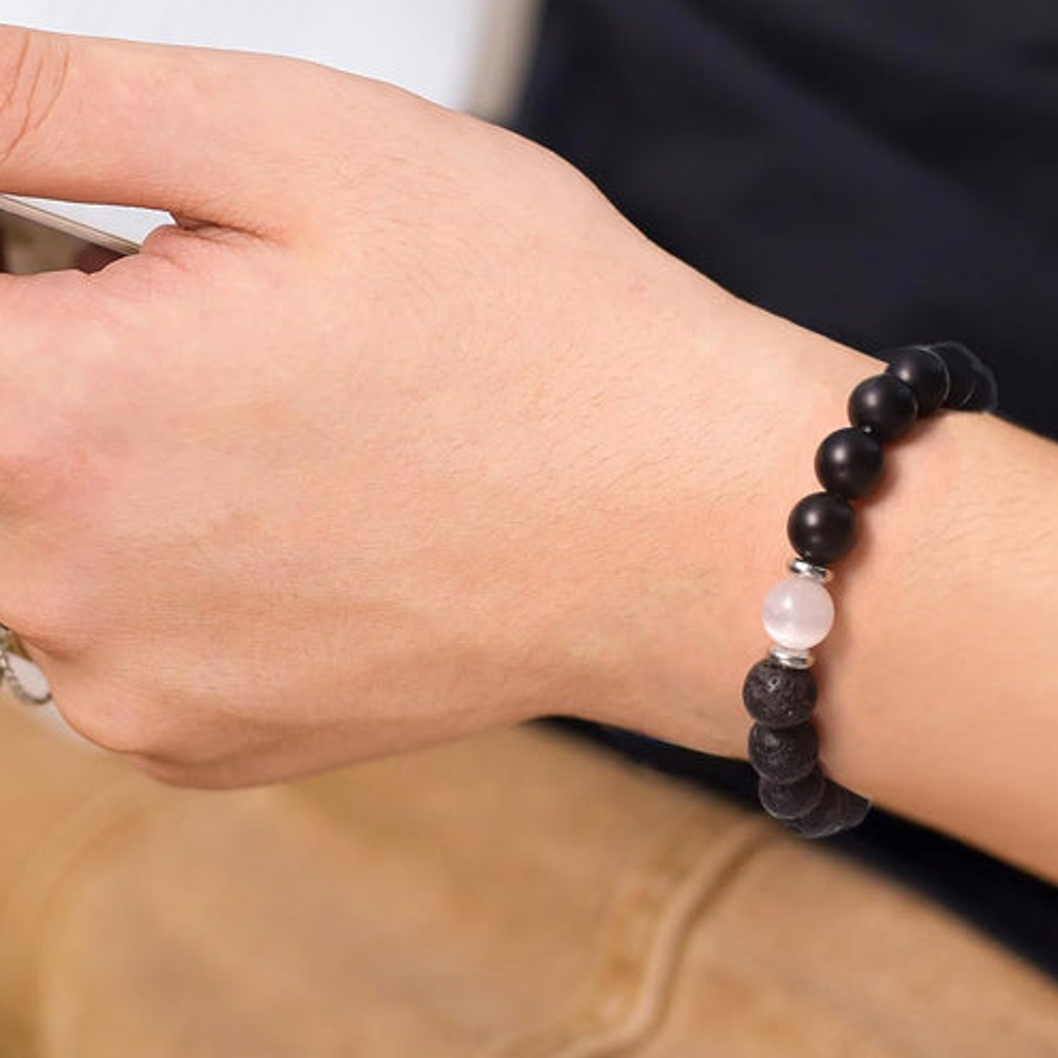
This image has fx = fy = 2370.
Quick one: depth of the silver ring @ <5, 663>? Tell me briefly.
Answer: The camera is 29.4 cm from the silver ring @ <5, 663>.
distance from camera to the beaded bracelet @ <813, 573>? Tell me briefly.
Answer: Somewhere near 26.9 cm.
